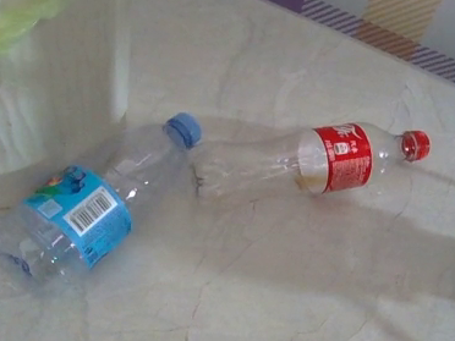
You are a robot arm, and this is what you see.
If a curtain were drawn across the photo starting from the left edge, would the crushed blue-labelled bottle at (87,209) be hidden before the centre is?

yes

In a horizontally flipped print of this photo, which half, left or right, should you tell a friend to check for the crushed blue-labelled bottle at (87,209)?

right

